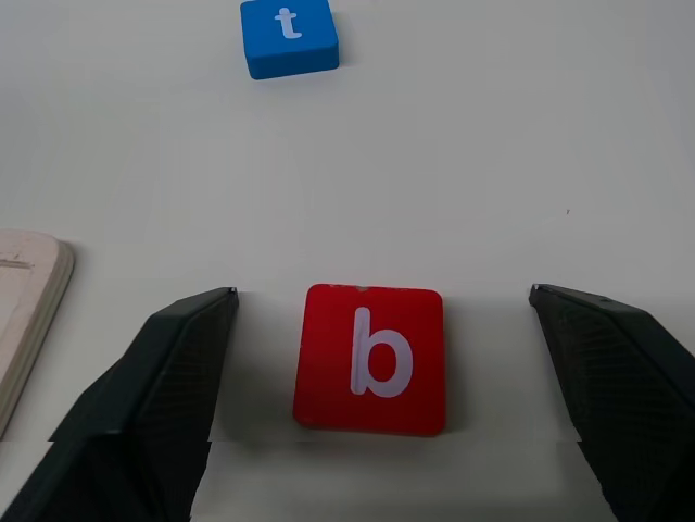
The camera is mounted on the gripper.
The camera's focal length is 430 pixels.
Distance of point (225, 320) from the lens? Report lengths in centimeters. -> Looks like 9.0 cm.
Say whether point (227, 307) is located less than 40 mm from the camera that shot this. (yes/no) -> no
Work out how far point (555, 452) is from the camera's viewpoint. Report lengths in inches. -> 3.7 in, roughly.
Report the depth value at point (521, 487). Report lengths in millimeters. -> 89 mm.
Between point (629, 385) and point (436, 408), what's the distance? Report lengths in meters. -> It comes to 0.035 m.
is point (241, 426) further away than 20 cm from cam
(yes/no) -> no
